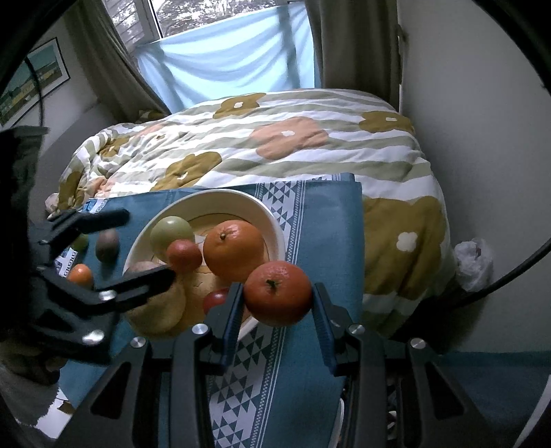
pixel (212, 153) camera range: 70.5 centimeters.
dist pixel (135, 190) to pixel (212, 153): 37.0 centimeters.
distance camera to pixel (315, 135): 66.7 centimeters.
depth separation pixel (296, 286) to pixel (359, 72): 78.1 centimeters.
